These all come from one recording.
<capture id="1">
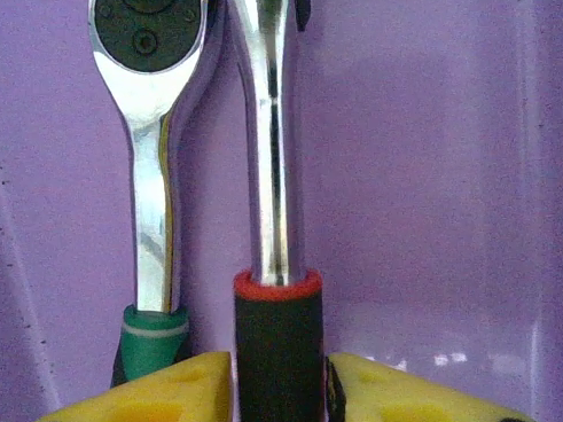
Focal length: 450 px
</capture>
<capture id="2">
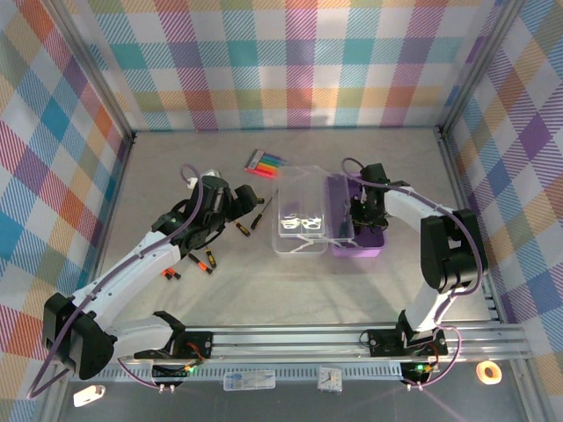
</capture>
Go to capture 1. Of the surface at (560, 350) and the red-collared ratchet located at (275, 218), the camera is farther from the surface at (560, 350).
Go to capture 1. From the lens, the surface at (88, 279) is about 4.9 inches away.
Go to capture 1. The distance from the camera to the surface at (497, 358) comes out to 4.3 inches.
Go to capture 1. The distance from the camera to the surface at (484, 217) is 4.0 inches.
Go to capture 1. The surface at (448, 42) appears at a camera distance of 3.7 inches.
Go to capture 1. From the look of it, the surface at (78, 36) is 4.3 inches from the camera.
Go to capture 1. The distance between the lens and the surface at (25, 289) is 5.1 inches.
